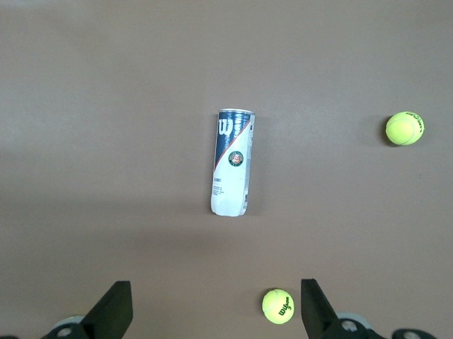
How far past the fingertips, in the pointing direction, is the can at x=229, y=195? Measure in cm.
40.4
